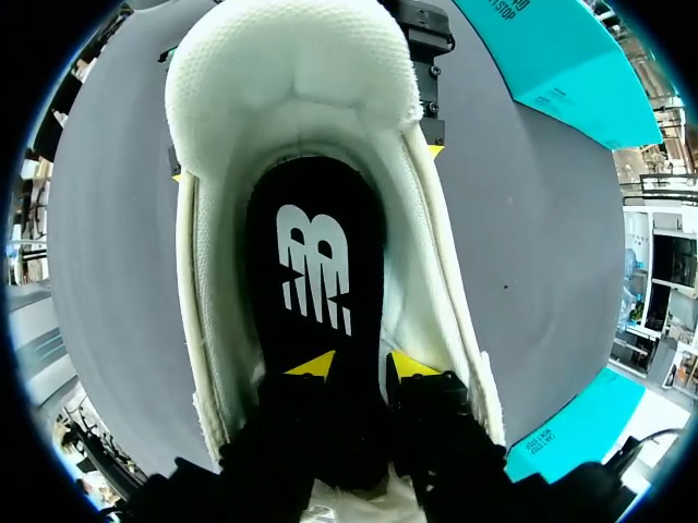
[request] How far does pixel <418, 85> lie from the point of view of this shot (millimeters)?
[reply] around 78 mm
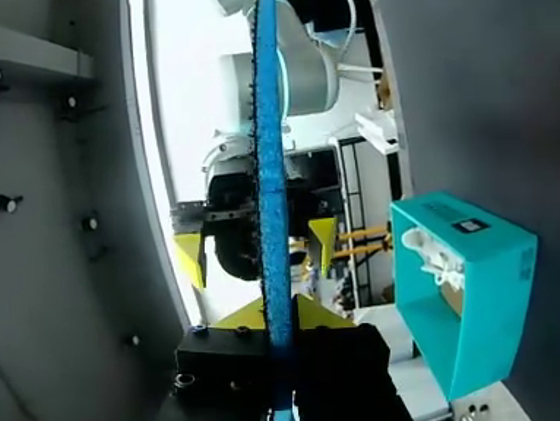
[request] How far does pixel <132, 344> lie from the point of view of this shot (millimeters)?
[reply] around 3186 mm
